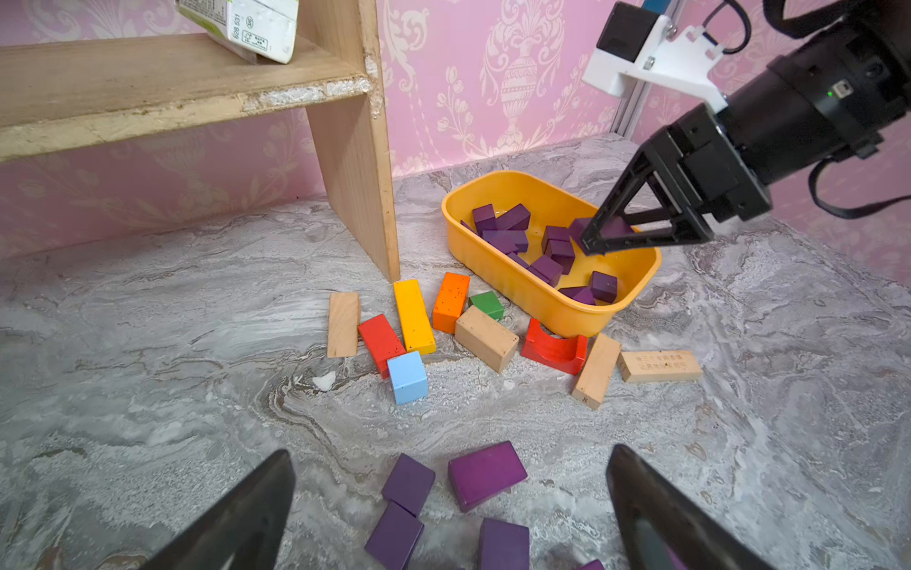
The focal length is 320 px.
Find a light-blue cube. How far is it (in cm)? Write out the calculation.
Pixel: (406, 366)
Opposite edges: (391, 380), (425, 373)
Size in pixels = sqrt((425 - 391)**2 + (380 - 373)**2) = 35 px
Physical size ~ 3.0 cm
Depth = focal length * physical size / size in pixels = 320 * 3.0 / 35 = 27.4 cm
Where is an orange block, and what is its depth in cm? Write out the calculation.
Pixel: (453, 291)
Opposite edges: (441, 330), (458, 274)
Size in pixels = sqrt((458 - 441)**2 + (330 - 274)**2) = 59 px
Physical size ~ 6.3 cm
Depth = focal length * physical size / size in pixels = 320 * 6.3 / 59 = 34.2 cm
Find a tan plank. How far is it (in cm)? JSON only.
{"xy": [590, 390], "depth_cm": 29.6}
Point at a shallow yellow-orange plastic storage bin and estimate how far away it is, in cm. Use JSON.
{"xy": [504, 188], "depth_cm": 47.5}
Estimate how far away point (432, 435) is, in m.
0.277
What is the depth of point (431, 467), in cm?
26.1
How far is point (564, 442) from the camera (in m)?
0.278
